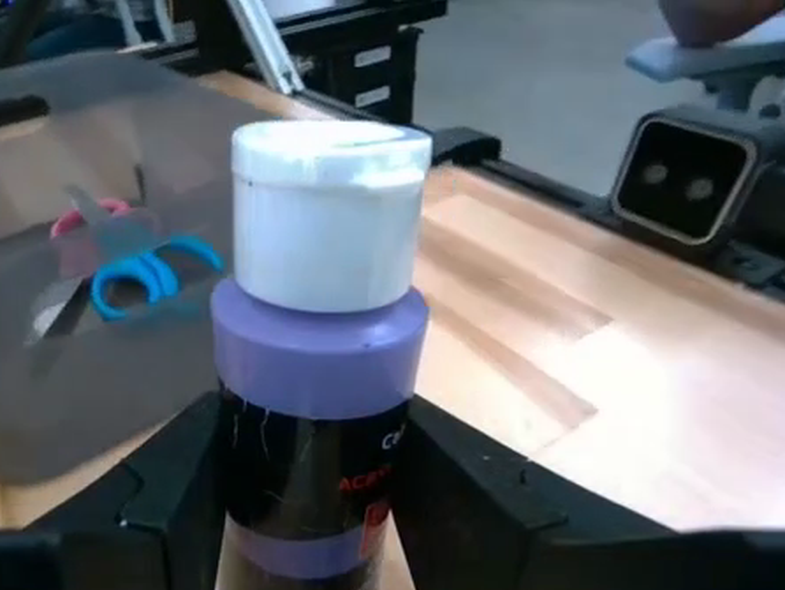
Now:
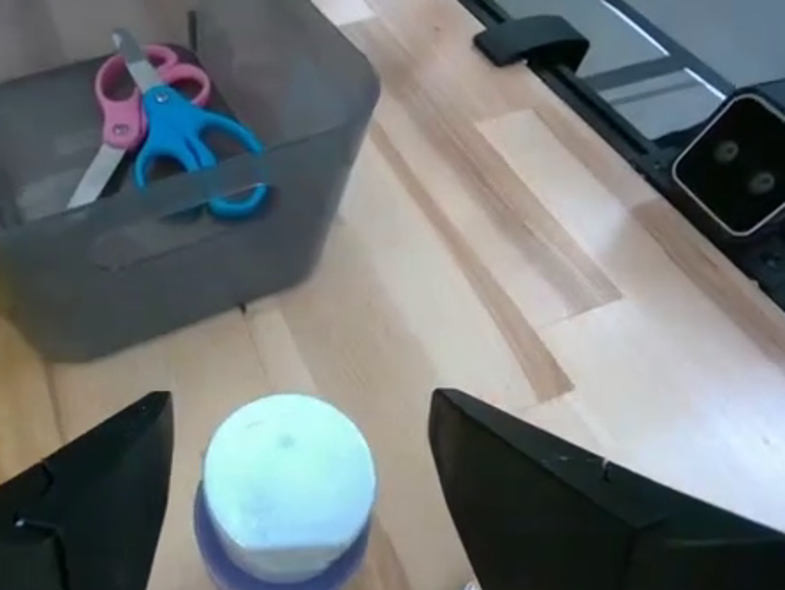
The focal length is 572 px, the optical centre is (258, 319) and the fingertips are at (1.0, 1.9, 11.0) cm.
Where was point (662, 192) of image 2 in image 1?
[616, 230]
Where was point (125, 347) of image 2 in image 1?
[81, 463]
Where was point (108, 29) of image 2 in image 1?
[60, 189]
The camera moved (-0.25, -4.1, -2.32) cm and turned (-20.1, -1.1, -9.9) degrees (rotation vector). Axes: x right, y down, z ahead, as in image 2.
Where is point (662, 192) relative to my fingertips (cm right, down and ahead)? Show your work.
Match in image 1: (616, 230)
Lens distortion: small
Corrected for the turn = (616, 230) rotated by (20.1, 1.1, 9.9) degrees = (701, 78)
Parallax in y = 78 − 192 = -114 px
Pixels from centre = 78 − 319 = -241 px
Depth = (focal length × move down − pixels from centre × move ahead) / parallax = (572 × (-4.1) − (-241) × (-2.32)) / (-114) = (-2345.2 − 559.12) / (-114) = -2904.32 / (-114) = 25.5 cm
Right of the camera ≈ 18.3 cm
Down from the camera ≈ -5.7 cm
Offset = (right, down, depth) − fingertips = (18.3, -5.7, 25.5) − (1.0, 1.9, 11.0) = (17.3, -7.6, 14.5) cm
Between the fingers? no
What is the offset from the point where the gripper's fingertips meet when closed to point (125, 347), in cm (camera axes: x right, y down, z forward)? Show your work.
Match in image 1: (81, 463)
Lens distortion: small
Corrected for the turn = (81, 463) rotated by (20.1, 1.1, 9.9) degrees = (91, 229)
Parallax in y = 229 − 347 = -118 px
Pixels from centre = 229 − 319 = -90 px
Depth = (focal length × move down − pixels from centre × move ahead) / parallax = (572 × (-4.1) − (-90) × (-2.32)) / (-118) = (-2345.2 − 208.8) / (-118) = -2554 / (-118) = 21.6 cm
Right of the camera = (x − centre x) × depth / focal length = (125 − 258) × 21.6 / 572 = -5.0 cm
Down from the camera = (y − centre y) × depth / focal length = (347 − 319) × 21.6 / 572 = 1.1 cm
Offset = (right, down, depth) − fingertips = (-5.0, 1.1, 21.6) − (1.0, 1.9, 11.0) = (-6.0, -0.8, 10.6) cm
Between the fingers? no
